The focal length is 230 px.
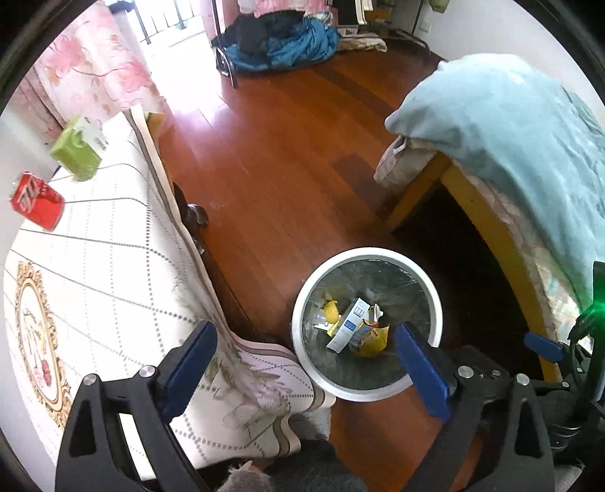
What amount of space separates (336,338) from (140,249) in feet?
1.368

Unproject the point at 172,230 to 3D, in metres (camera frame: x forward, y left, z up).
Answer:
(0.269, 0.172, 0.035)

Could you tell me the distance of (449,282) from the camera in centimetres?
61.2

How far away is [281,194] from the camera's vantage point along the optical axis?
695 millimetres

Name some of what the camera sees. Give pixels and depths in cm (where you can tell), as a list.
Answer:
- green box (78, 150)
- white-rimmed round trash bin (303, 303): 33.9 cm
- white patterned cloth (95, 273)
- red can (36, 201)
- yellow snack bag (373, 337): 47.2 cm
- teal blanket (511, 140)

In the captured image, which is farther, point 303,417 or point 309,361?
point 303,417

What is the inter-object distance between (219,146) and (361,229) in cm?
60.0

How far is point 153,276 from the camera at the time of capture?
0.184m

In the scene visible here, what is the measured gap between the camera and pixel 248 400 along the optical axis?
0.174m

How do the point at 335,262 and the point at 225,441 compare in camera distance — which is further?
the point at 335,262

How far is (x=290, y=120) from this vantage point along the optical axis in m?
0.795

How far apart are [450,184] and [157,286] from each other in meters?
0.472

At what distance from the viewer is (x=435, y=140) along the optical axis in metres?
0.238

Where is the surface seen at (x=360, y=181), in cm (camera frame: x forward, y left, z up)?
(71.1, -18.4, 24.7)

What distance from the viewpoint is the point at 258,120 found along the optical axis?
2.616 feet

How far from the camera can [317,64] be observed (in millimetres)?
935

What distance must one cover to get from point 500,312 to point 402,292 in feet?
1.773

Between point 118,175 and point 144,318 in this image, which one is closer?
point 144,318
